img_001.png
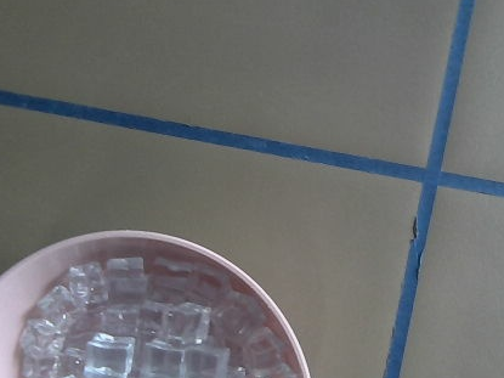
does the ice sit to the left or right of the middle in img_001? Left
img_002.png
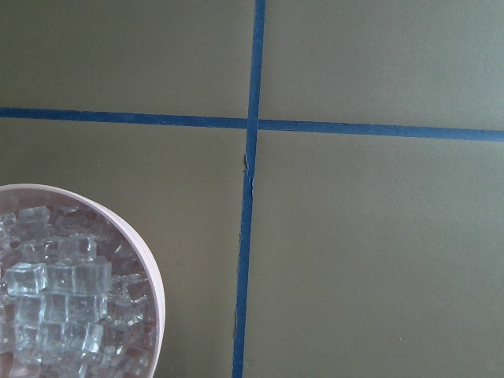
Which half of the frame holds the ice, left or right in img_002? Left
